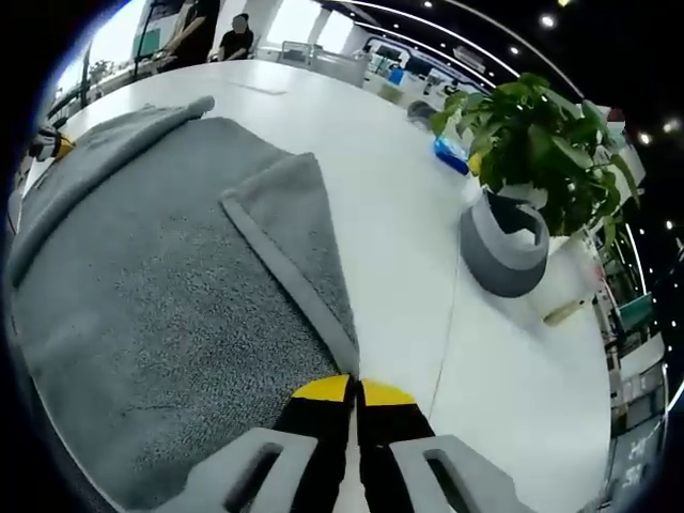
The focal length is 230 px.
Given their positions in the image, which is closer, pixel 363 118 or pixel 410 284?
pixel 410 284

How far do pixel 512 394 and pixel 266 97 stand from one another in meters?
0.614

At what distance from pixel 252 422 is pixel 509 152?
379mm

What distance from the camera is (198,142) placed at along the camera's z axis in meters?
0.168

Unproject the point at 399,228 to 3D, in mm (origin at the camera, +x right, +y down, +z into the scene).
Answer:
(49, -43, 221)

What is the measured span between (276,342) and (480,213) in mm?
250

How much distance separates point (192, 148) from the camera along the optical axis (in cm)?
16.2

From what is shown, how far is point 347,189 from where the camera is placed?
226mm

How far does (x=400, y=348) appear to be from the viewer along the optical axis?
14.4 centimetres

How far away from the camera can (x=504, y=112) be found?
7.90 inches

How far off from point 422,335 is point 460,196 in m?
0.314

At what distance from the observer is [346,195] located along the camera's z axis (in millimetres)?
219

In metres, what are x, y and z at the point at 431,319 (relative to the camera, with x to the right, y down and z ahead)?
(0.065, 0.039, 0.169)

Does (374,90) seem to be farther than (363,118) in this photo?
Yes

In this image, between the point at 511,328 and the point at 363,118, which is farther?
the point at 363,118

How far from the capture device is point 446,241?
0.809 feet

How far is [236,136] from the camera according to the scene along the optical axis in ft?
0.638

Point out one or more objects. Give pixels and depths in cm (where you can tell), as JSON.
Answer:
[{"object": "thin cord", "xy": [454, 289]}, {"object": "potted plant", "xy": [524, 160], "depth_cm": 20.7}]
